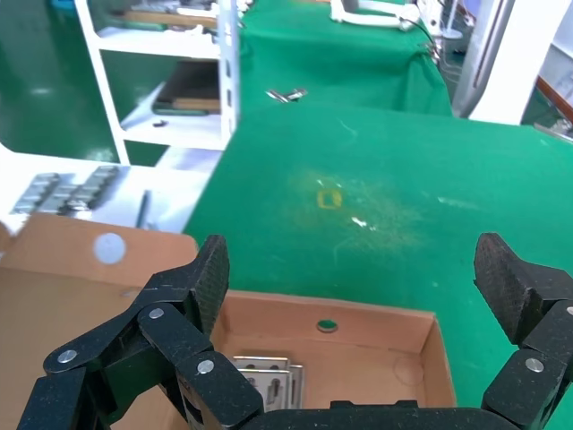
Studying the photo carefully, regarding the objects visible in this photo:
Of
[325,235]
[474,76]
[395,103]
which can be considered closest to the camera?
[325,235]

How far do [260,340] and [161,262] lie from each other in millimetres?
109

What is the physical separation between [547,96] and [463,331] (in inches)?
132.12

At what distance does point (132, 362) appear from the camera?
102 millimetres

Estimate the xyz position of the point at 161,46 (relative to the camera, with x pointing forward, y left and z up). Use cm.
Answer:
(124.9, 38.2, 52.3)

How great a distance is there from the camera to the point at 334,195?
51.3 centimetres

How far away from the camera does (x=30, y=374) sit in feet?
0.838

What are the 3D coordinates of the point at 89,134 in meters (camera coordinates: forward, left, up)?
(1.959, 0.937, 0.383)

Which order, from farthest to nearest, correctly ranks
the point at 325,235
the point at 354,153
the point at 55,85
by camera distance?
the point at 55,85 > the point at 354,153 > the point at 325,235

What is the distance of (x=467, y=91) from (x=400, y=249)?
1587 millimetres

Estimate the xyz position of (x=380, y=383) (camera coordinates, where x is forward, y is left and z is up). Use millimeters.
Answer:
(314, -78, -140)

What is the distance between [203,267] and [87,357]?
0.044 meters

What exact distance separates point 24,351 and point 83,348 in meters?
0.212

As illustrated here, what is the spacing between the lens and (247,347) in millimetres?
339

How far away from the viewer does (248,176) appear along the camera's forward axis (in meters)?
0.537

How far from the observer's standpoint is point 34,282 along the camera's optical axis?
1.011 feet

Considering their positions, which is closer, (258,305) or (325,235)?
(258,305)

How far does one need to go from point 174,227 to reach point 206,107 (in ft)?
3.651

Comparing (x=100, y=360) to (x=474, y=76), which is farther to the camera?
(x=474, y=76)

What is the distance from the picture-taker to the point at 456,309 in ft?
1.235

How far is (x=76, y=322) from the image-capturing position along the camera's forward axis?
283 millimetres

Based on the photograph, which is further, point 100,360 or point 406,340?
point 406,340

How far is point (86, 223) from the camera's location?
31.4cm
